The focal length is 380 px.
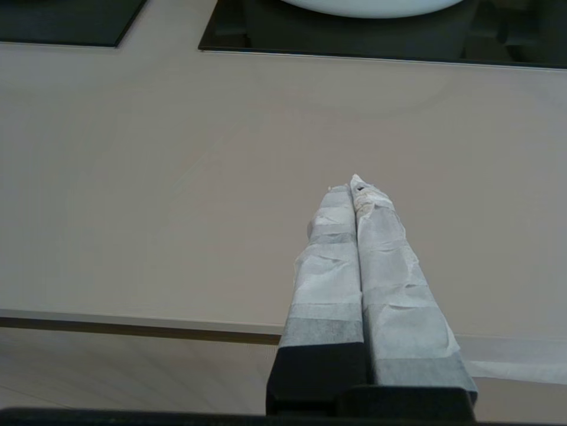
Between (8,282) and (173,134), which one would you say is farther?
(173,134)

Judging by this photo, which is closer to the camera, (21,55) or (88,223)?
(88,223)

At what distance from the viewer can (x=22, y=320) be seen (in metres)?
0.25

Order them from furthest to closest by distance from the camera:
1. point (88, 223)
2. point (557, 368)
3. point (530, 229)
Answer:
1. point (88, 223)
2. point (530, 229)
3. point (557, 368)

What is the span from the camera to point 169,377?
225 millimetres

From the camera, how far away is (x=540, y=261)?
230 mm

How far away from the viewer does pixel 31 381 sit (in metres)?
0.23

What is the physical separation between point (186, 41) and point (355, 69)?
0.17m

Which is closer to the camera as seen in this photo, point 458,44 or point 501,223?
point 501,223

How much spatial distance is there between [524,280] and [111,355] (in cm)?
25.6

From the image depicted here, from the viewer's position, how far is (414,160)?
28.3 centimetres

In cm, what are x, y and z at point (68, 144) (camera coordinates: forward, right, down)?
(32.2, -17.1, -5.4)

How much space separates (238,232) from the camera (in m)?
0.26

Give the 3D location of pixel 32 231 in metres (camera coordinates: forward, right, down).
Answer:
(0.279, -0.171, 0.013)

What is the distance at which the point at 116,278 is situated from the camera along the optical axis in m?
0.25

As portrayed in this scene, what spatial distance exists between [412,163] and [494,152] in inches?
2.61

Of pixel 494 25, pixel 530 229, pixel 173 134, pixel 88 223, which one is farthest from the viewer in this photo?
pixel 494 25

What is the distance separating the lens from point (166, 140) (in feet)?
1.03

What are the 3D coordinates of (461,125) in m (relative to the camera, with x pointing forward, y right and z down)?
(0.298, 0.146, -0.072)

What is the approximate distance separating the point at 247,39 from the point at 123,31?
0.13 metres

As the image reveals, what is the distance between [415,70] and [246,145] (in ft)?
0.56

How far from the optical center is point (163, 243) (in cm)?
26.4

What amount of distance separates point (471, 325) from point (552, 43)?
12.01 inches
